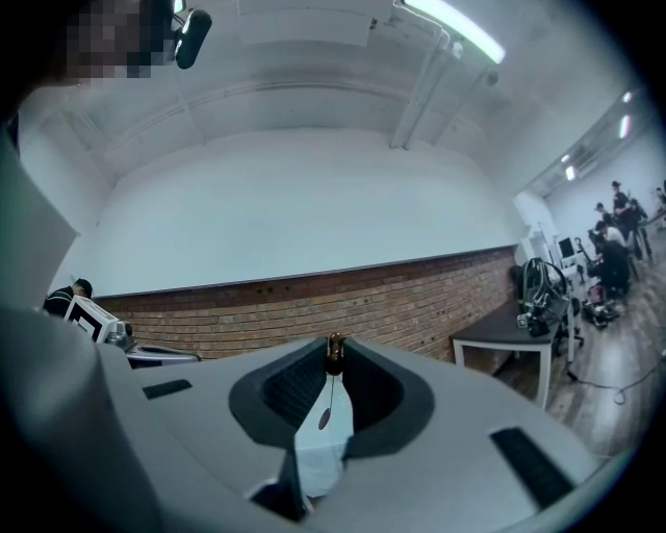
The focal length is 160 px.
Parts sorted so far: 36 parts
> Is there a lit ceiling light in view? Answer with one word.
Yes
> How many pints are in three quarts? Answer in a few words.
Six pints
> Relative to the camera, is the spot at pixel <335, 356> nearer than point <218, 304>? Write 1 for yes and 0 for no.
1
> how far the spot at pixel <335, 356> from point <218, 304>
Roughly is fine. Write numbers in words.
one hundred nineteen centimetres
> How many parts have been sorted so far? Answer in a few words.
36 parts
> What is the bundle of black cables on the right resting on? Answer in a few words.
A dark-topped table with white legs
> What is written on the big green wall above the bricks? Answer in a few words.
That wall is white and blank.
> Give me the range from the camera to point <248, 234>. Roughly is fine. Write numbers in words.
ninety-seven centimetres
